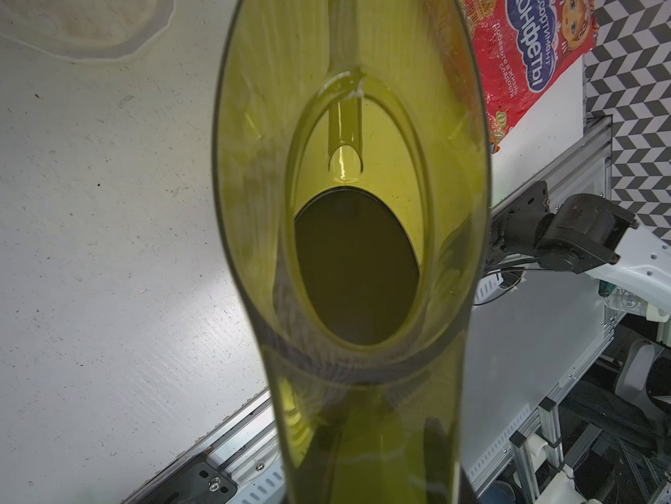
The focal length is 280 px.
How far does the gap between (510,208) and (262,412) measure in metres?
0.443

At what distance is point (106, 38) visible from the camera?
0.221 meters

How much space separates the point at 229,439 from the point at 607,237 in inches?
19.14

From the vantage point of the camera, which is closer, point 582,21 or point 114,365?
point 114,365

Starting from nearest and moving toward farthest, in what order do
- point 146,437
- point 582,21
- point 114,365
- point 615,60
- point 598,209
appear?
1. point 114,365
2. point 146,437
3. point 598,209
4. point 582,21
5. point 615,60

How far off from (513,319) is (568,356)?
29.0cm

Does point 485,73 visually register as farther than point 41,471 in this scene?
Yes

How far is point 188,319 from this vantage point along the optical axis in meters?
0.283

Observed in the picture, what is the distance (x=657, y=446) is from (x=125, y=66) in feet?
5.667

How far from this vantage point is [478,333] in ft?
1.528

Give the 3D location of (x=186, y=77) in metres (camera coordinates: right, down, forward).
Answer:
(-0.121, -0.134, 0.247)

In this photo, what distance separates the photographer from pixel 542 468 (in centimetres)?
69.6

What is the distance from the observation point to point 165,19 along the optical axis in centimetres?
23.3

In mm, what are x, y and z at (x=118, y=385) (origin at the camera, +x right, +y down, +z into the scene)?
(-200, 117, 268)

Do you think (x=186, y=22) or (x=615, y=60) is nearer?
(x=186, y=22)

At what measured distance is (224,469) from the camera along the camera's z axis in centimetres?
32.3

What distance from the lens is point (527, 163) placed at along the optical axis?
0.443 m

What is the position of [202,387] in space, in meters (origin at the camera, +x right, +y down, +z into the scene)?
(-0.139, 0.135, 0.301)

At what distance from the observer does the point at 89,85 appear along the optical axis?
225 millimetres

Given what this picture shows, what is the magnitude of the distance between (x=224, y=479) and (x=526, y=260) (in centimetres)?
46.2

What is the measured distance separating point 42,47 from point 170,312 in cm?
19.9

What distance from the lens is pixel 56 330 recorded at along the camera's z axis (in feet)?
0.796

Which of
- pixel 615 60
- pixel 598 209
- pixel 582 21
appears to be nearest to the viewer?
pixel 598 209
